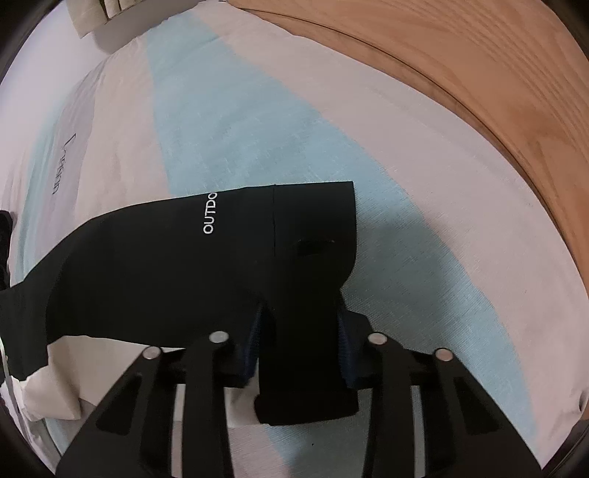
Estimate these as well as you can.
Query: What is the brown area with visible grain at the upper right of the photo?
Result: It is a wood-grained surface.
Query: Which sits further from the lens, the spot at pixel (233,54) or the bed sheet @ (239,110)? Tell me briefly.
Result: I'd go with the spot at pixel (233,54).
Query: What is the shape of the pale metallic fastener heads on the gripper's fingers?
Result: Round.
Query: the point @ (313,257) further than 8 centimetres from cam
Reply YES or NO.
Result: YES.
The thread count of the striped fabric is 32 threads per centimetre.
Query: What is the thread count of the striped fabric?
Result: 32 threads per centimetre.
Query: How far is the spot at pixel (385,354) from where the picture was taken? Tell me briefly.
Result: It's 6.7 centimetres away.
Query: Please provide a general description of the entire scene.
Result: A dark gripper holds part of a black fabric item above a surface covered with striped fabric in pale blue and off-white. A brown wood-grained surface is visible at the upper right, and some white material lies at the lower left.
